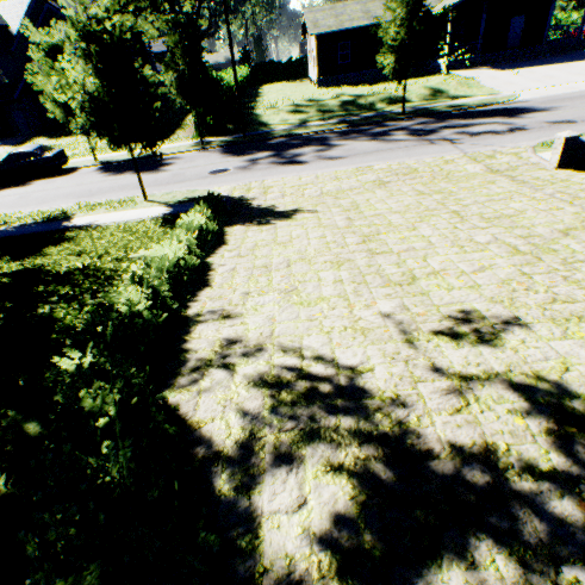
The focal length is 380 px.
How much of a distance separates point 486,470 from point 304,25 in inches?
1964

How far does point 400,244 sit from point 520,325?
3.38 m

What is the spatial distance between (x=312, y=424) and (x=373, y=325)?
1.95m

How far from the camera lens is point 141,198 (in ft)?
49.6

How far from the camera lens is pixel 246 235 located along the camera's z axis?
9.81m

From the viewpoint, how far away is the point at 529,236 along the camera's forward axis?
7.58 meters

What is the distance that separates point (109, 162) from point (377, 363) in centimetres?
2425

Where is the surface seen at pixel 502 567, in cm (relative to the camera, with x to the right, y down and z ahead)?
(138, 183, 253)

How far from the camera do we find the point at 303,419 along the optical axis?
3.71m

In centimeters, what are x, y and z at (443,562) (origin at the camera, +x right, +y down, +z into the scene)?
(102, 185, 257)

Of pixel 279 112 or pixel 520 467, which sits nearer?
pixel 520 467

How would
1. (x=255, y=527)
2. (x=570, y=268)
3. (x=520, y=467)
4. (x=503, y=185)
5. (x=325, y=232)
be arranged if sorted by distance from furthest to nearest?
(x=503, y=185)
(x=325, y=232)
(x=570, y=268)
(x=520, y=467)
(x=255, y=527)

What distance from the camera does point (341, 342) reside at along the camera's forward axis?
4.89 meters

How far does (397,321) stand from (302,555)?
329cm

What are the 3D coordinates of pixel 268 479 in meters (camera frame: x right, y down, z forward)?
(-0.21, 1.62, 3.17)

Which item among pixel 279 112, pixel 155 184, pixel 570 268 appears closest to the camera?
pixel 570 268

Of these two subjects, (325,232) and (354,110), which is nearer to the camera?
(325,232)

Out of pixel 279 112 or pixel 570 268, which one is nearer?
pixel 570 268

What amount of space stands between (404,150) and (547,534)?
637 inches

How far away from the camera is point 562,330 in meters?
4.71

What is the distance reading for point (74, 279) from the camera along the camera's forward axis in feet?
24.5

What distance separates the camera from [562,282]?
228 inches

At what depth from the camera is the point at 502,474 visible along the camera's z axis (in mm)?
3103
